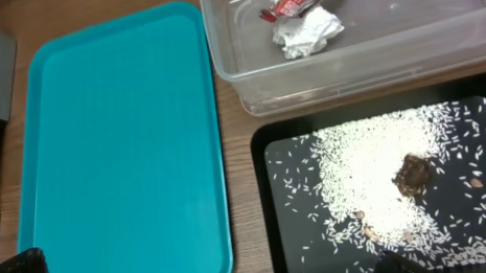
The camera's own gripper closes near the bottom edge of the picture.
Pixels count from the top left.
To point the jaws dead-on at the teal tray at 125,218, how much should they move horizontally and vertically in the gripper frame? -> left 4.3 in, then down 8.0 in
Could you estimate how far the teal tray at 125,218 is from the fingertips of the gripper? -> 14.7 in
